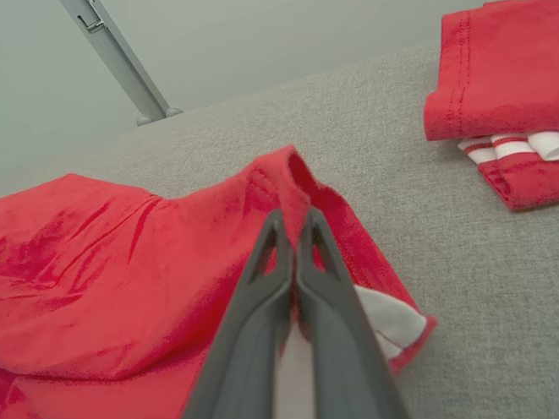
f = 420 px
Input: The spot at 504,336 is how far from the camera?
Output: Its depth is about 5.7 inches.
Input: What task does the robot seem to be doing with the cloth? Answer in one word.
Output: folding
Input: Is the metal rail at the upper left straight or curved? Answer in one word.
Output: straight
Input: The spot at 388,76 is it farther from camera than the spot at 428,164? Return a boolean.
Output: true
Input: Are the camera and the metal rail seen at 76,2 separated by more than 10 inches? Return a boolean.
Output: true
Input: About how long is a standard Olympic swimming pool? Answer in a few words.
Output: 50 metres
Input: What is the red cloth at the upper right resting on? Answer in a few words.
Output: the grey surface
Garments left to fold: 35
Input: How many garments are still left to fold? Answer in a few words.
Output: 35 garments
